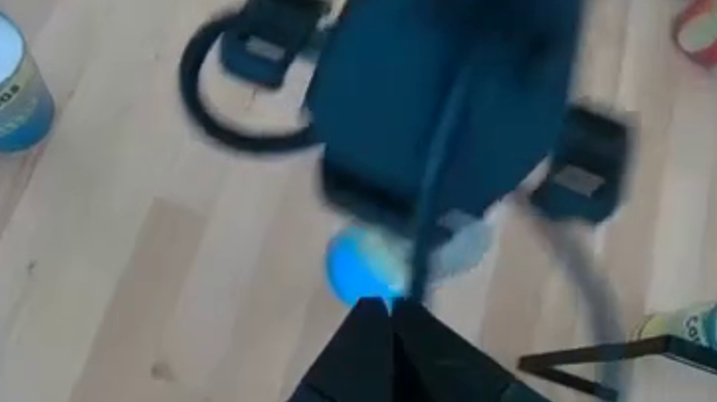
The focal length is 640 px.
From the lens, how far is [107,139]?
512 mm

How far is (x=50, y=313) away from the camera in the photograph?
0.461m

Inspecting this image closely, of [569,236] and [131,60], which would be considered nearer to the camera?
[131,60]

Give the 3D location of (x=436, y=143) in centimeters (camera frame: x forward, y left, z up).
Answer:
(16.7, -2.0, 1.5)

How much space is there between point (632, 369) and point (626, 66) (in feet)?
1.191

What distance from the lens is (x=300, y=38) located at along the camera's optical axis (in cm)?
28.1

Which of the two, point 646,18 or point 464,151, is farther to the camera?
point 646,18

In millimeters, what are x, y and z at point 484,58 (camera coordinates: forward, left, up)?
(148, -28, 32)

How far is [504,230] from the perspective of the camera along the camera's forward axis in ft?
1.856

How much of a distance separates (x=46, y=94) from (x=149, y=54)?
0.096 m

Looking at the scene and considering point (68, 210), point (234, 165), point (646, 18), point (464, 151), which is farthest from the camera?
point (646, 18)

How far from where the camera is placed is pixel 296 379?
1.597 feet

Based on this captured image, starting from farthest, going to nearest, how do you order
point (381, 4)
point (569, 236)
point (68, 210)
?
1. point (569, 236)
2. point (68, 210)
3. point (381, 4)

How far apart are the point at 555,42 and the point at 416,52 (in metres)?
0.031

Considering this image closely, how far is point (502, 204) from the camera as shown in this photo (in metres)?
0.574

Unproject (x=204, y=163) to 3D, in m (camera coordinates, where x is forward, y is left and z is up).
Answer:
(0.524, 0.126, 0.031)

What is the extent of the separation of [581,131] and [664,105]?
42.6cm

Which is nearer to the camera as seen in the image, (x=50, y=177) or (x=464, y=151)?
(x=464, y=151)

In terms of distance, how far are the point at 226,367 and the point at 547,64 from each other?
39.0cm

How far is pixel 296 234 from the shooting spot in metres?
0.522

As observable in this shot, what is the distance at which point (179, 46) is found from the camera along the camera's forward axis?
0.552 metres

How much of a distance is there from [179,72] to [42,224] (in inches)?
6.57

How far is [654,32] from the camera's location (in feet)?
2.206
